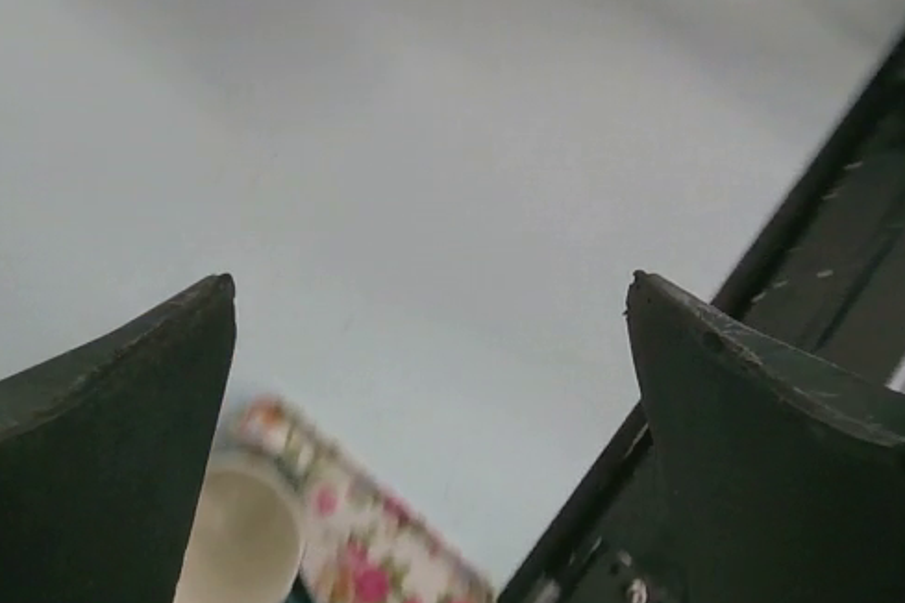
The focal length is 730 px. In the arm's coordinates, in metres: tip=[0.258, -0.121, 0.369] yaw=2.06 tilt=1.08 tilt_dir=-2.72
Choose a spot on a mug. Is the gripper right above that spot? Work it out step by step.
Mug: at (241, 581)
Where the gripper would land: (375, 334)
Error right in the picture ≈ -0.071 m
Error up in the picture ≈ -0.127 m
Picture right, in the arm's axes = (cos(yaw), sin(yaw)) = (cos(2.06), sin(2.06)) = (-0.470, 0.883)
Picture up, in the arm's axes = (-sin(yaw), cos(yaw)) = (-0.883, -0.470)
Move = error right × picture right + error up × picture up = -0.071 × (-0.470, 0.883) + (-0.127) × (-0.883, -0.470) = (0.146, -0.003) m
Goal = tip + move = (0.258, -0.121) + (0.146, -0.003) = (0.404, -0.124) m
Length of the move = √(0.146² + (-0.003)²) = 0.146 m
Lined up (within 0.02 m)? 0.146 ≥ 0.02, so no
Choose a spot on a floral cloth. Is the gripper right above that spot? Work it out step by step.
Floral cloth: at (389, 585)
Where the gripper would land: (375, 334)
Error right in the picture ≈ 0.010 m
Error up in the picture ≈ -0.163 m
Picture right, in the arm's axes = (cos(yaw), sin(yaw)) = (cos(2.06), sin(2.06)) = (-0.470, 0.883)
Picture up, in the arm's axes = (-sin(yaw), cos(yaw)) = (-0.883, -0.470)
Move = error right × picture right + error up × picture up = 0.010 × (-0.470, 0.883) + (-0.163) × (-0.883, -0.470) = (0.139, 0.085) m
Goal = tip + move = (0.258, -0.121) + (0.139, 0.085) = (0.397, -0.036) m
Length of the move = √(0.139² + 0.085²) = 0.163 m
Lined up (within 0.02 m)? 0.163 ≥ 0.02, so no
